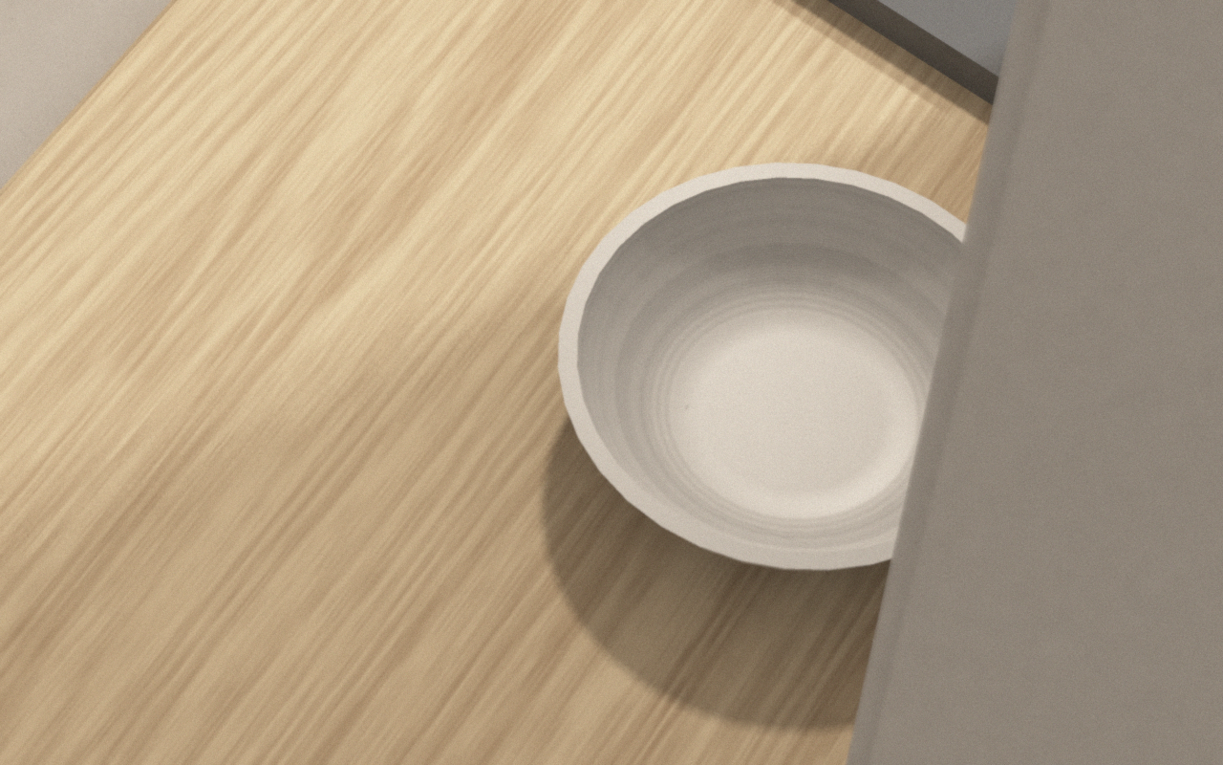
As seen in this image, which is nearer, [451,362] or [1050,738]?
[1050,738]

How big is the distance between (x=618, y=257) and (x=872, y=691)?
16.5cm

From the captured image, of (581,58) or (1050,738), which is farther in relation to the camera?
(581,58)

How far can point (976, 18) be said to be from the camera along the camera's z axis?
548mm

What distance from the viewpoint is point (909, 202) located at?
511 millimetres

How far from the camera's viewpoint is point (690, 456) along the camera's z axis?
50.1cm

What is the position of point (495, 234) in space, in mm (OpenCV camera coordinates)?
(-20, -25, 528)

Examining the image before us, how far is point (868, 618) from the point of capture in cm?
49.1

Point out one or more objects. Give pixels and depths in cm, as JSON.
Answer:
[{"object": "bowl", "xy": [763, 359], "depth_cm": 51.2}]

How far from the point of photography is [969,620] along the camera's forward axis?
322mm

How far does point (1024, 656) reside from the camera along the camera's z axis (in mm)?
322

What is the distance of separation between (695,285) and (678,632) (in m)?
0.061

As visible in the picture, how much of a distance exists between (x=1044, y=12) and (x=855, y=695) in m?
0.245

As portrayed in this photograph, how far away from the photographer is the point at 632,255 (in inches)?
19.93

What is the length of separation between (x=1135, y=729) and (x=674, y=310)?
201 mm

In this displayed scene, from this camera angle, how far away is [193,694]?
1.572 feet

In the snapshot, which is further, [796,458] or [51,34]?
[51,34]

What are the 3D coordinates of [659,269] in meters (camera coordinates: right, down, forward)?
(0.008, -0.018, 0.511)
